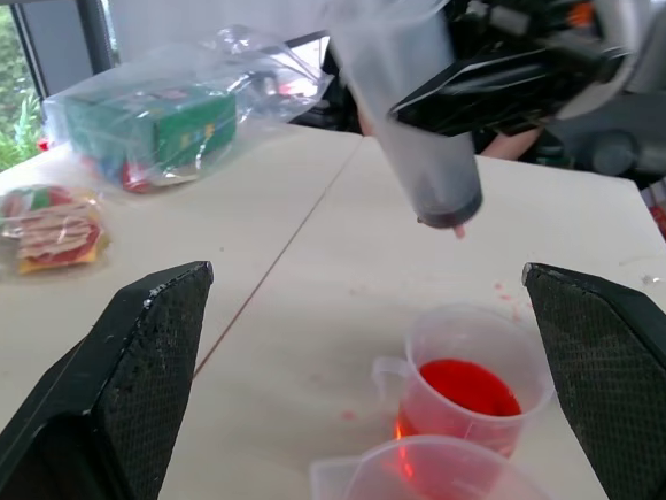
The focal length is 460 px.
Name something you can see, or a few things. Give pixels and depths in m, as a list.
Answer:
- syringe (431, 164): 0.201 m

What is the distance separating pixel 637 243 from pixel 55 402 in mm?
586

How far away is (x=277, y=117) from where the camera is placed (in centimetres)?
68.8

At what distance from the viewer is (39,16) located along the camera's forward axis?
0.903m

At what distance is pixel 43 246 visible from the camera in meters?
0.396

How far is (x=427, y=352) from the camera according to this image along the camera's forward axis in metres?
0.282

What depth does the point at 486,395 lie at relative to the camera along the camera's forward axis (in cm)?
26.5

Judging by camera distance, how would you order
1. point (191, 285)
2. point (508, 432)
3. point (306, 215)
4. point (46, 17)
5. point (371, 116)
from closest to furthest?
point (191, 285) < point (371, 116) < point (508, 432) < point (306, 215) < point (46, 17)

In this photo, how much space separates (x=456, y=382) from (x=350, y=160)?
0.420 metres

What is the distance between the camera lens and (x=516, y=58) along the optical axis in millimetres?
169

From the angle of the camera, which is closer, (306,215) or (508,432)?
(508,432)

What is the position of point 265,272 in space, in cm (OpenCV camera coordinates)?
(-6.3, 2.1, 42.0)

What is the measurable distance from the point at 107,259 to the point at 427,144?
0.347 m

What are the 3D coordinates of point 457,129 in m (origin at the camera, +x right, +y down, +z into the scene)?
(0.048, -0.047, 0.177)

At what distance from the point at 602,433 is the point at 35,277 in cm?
44.5

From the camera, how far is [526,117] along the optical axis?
0.187 metres

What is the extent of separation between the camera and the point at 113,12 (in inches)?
35.34

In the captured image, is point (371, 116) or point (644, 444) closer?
point (644, 444)
